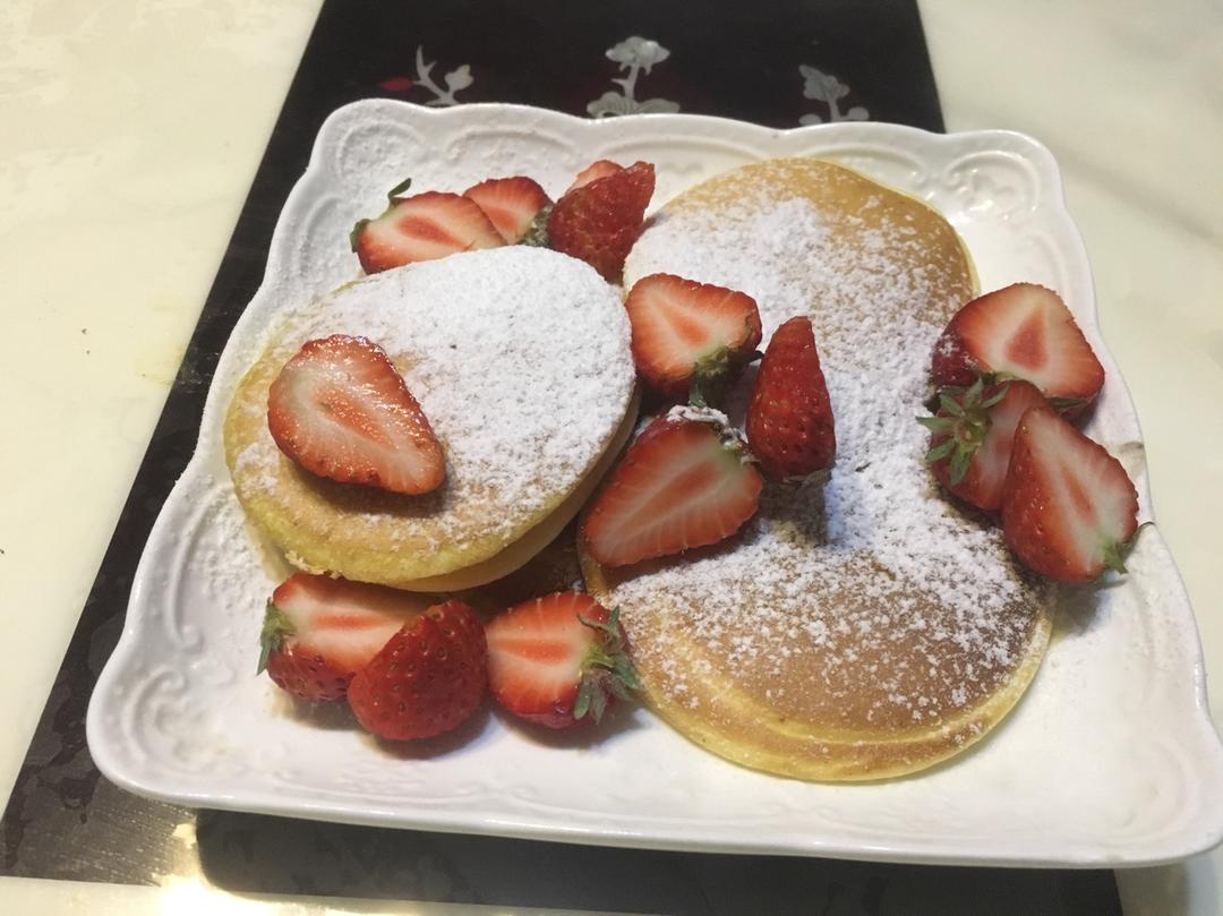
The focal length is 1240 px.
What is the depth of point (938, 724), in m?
0.253
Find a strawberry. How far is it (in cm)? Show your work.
Pixel: (1019, 345)
Endpoints: (943, 331), (1103, 368)
Size in the image = √((1103 - 943)² + (368 - 331)²) = 164 px
Actual size ≈ 3.8 cm
Depth = focal length × actual size / size in the image = 1240 × 3.8 / 164 = 28.7 cm
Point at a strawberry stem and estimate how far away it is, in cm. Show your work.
Pixel: (605, 669)
Endpoints: (596, 720), (615, 608)
Size in the image = √((615 - 596)² + (720 - 608)²) = 114 px
Actual size ≈ 2.3 cm
Depth = focal length × actual size / size in the image = 1240 × 2.3 / 114 = 25.0 cm
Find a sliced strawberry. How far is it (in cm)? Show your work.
Pixel: (353, 418)
Endpoints: (285, 367), (441, 484)
Size in the image = √((441 - 285)² + (484 - 367)²) = 195 px
Actual size ≈ 4.0 cm
Depth = focal length × actual size / size in the image = 1240 × 4.0 / 195 = 25.4 cm
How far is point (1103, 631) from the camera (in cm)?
26.7
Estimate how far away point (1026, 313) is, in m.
0.291
